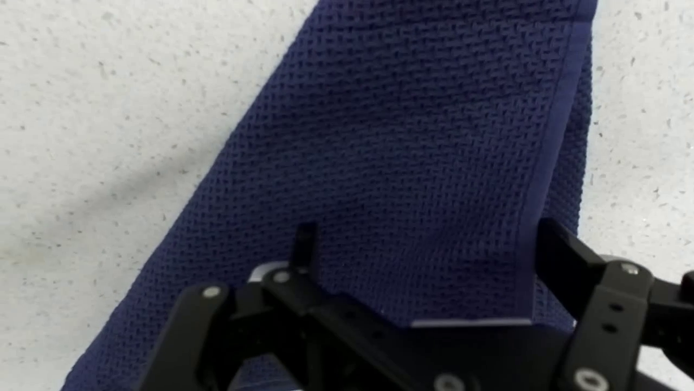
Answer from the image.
Along the camera's viewing axis, the spot at (84, 199) is 8 inches out.
Along the camera's viewing axis, the blue cloth @ (407, 174) is 7 inches out.
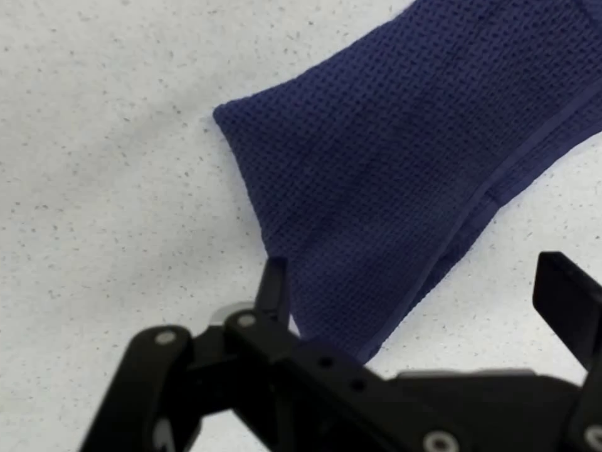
Along the camera's viewing axis, the cloth @ (398, 145) is 10 inches out.
Along the camera's viewing axis, the spot at (529, 331) is 13 inches out.
